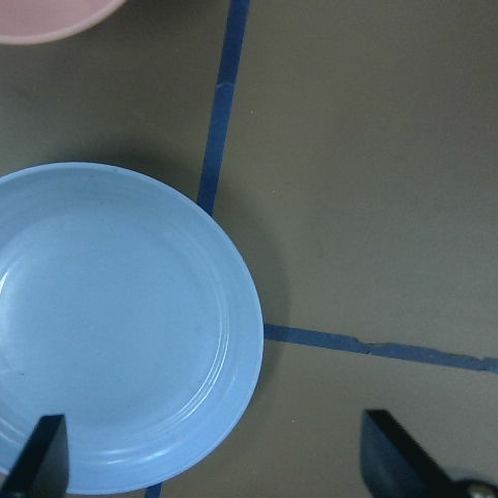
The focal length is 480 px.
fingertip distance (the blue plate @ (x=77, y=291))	14 cm.
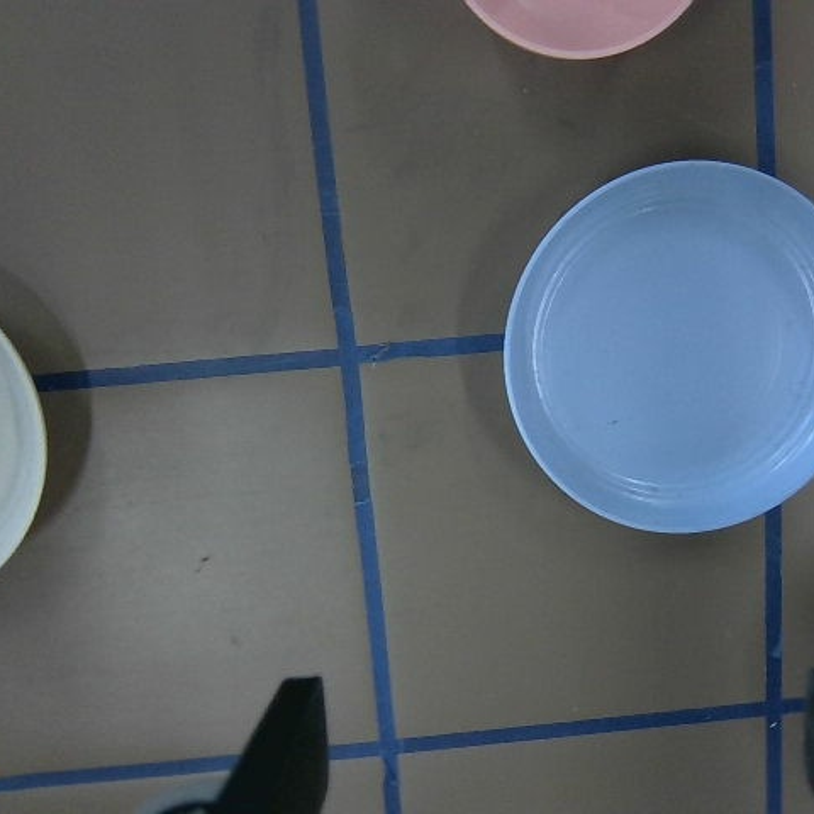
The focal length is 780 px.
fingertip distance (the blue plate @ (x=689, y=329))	32 cm.
